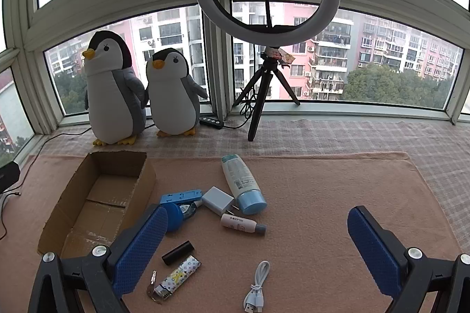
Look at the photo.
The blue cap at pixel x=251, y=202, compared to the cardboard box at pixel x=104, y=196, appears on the right side in the image.
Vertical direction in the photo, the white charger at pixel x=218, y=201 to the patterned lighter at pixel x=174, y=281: down.
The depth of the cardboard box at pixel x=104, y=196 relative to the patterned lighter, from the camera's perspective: farther.
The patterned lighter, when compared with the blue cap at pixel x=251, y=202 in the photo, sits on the left.
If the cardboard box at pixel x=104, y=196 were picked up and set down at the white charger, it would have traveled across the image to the right.
